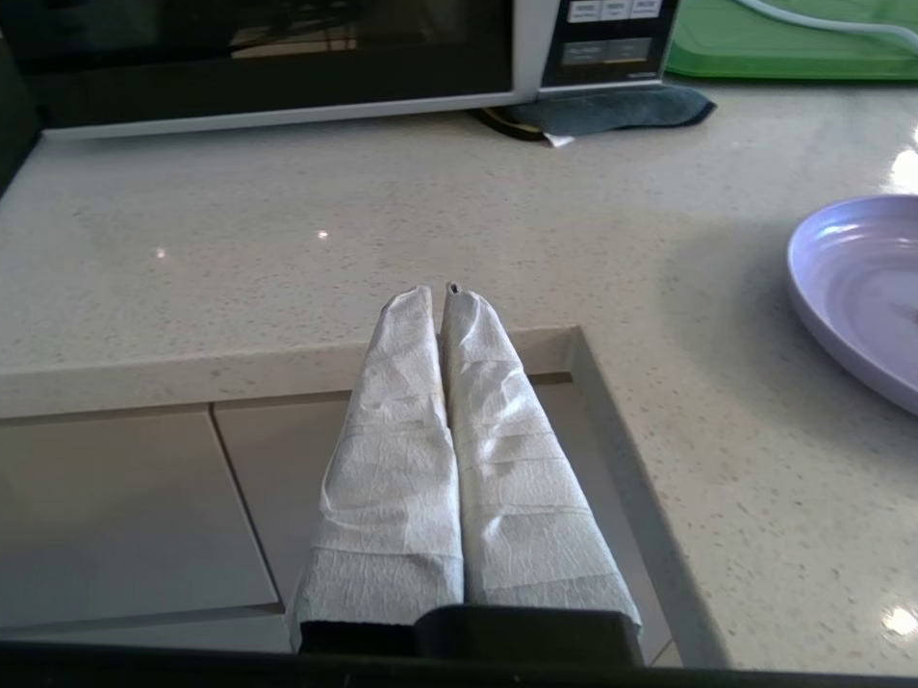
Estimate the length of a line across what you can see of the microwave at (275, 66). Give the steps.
True size ≈ 48.2 cm
Edges: (16, 66), (662, 66)
Apparent size = 662 - 16 = 646 px
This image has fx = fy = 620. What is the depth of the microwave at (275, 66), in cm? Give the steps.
Depth = focal length · true size / apparent size = 620 · 48.2 / 646 = 46.3 cm
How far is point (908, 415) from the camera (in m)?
0.298
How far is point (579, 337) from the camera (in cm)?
34.4
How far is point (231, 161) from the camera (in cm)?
49.7
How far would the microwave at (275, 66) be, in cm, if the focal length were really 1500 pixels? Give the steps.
Depth = focal length · true size / apparent size = 1500 · 48.2 / 646 = 111.9 cm
